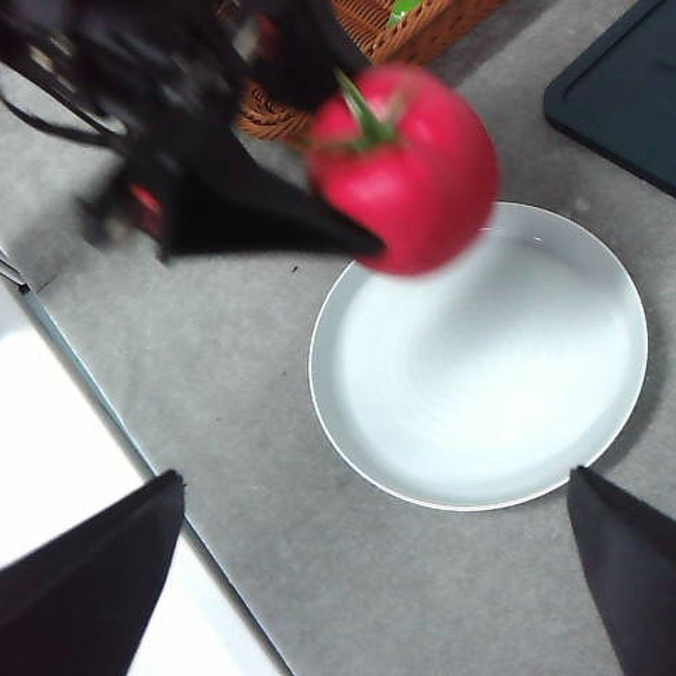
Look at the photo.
Operator: which direction should the robot hand go, and how much, to face the tomato seen at x=407, y=168 straight on
Reply in plain English.
Robot: 0.010 m right and 0.047 m up to line up with the tomato seen at x=407, y=168.
Operator: If the hand keeps moving straight where it points, how far until the fingertips are level with the tomato seen at x=407, y=168? Tell me briefly.
Robot: About 0.122 m along the axis.
